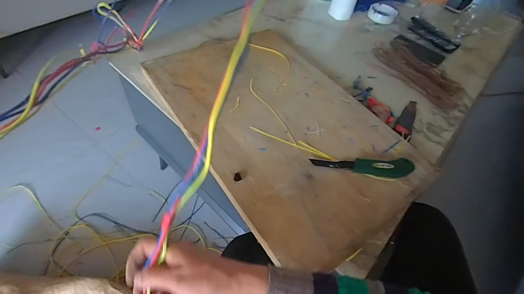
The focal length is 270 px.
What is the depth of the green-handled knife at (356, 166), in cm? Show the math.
Edge pixels: (315, 165), (415, 165)
Physical span across the line of sight ≈ 19.1 cm
Apparent span = 415 − 315 = 100 px
Distance from the camera = focal length × physical span ÷ apparent span = 270 × 19.1 ÷ 100 = 51.6 cm
